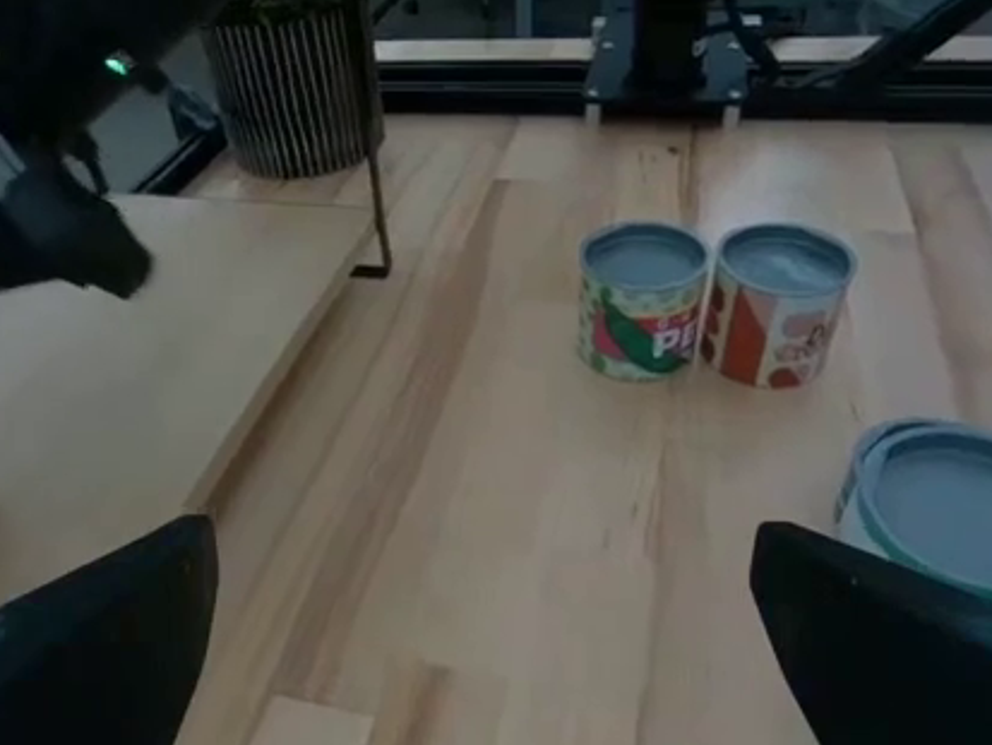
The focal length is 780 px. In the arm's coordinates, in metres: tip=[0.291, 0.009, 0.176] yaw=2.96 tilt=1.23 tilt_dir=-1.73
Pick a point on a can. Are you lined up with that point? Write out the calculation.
Can: pixel (644, 255)
Where the gripper would land, going straight down: below the picture
Offset right in the picture ≈ 0.090 m
Offset up in the picture ≈ 0.289 m
Picture right, in the arm's axes = (cos(yaw), sin(yaw)) = (cos(2.96), sin(2.96)) = (-0.984, 0.181)
Picture up, in the arm's axes = (-sin(yaw), cos(yaw)) = (-0.181, -0.984)
Move = offset right × picture right + offset up × picture up = 0.090 × (-0.984, 0.181) + 0.289 × (-0.181, -0.984) = (-0.141, -0.268) m
Target = tip + move = (0.291, 0.009) + (-0.141, -0.268) = (0.150, -0.259) m
Length of the move = √((-0.141)² + (-0.268)²) = 0.303 m
Lined up (within 0.02 m)? 0.303 ≥ 0.02, so no
